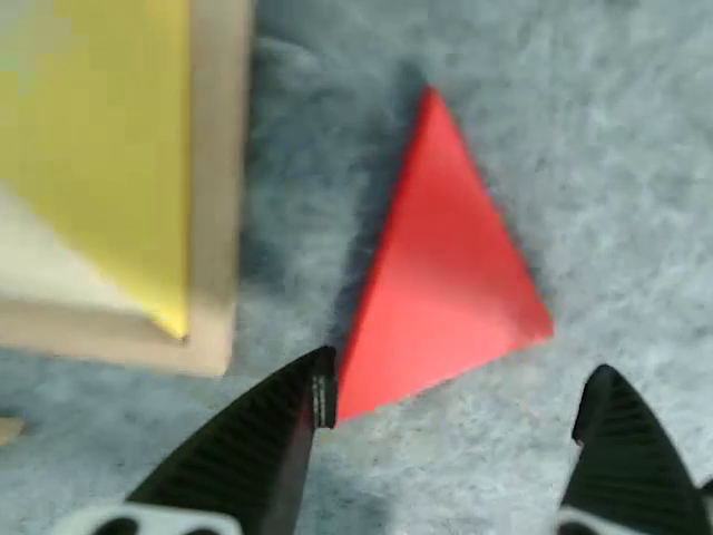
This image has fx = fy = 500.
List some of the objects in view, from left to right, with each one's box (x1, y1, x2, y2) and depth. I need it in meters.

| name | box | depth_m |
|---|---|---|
| yellow triangle block | [0, 0, 189, 337] | 0.096 |
| red triangle block | [339, 88, 553, 420] | 0.123 |

